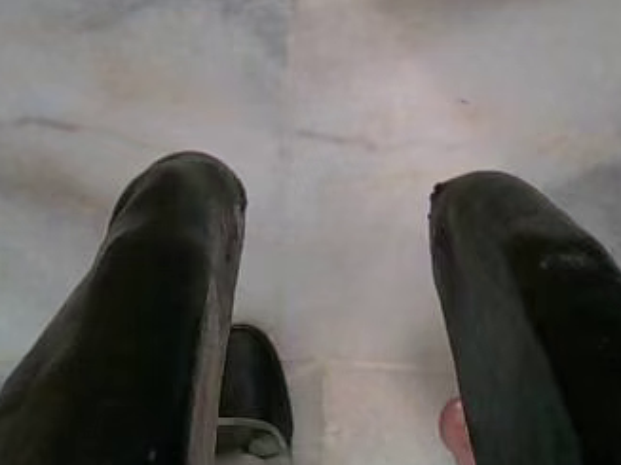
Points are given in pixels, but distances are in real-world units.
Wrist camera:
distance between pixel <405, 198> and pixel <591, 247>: 0.583 m
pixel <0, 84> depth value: 0.651 m
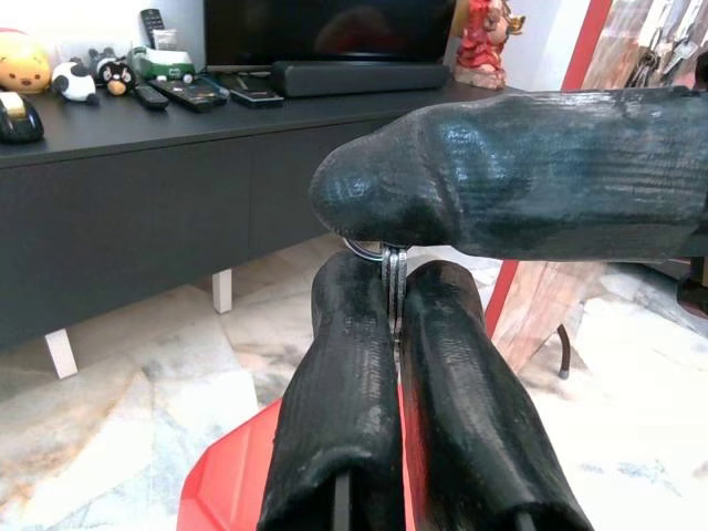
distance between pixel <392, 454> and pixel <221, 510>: 0.414 m
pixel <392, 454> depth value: 0.060 m
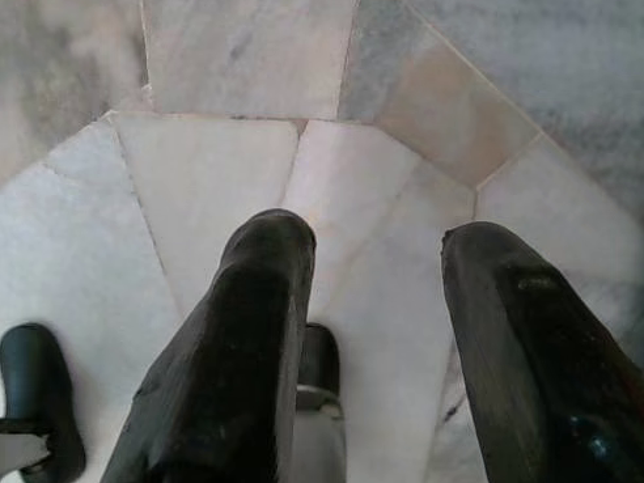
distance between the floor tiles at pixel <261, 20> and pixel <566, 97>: 0.402 m
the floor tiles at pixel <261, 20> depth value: 0.658 m
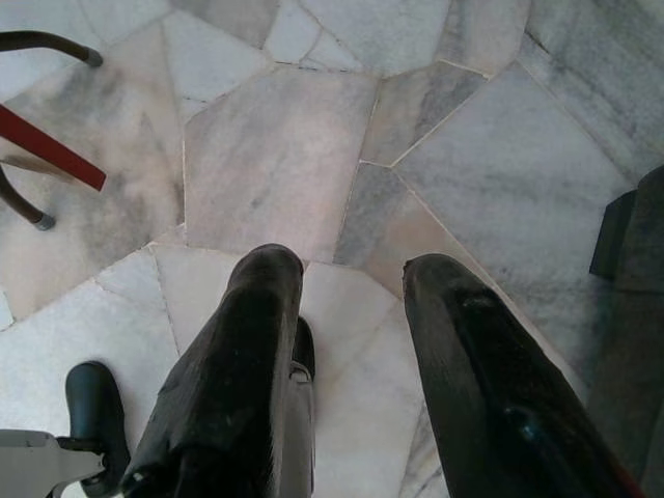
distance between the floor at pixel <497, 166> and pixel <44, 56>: 0.757 m
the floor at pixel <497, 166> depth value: 0.679 m
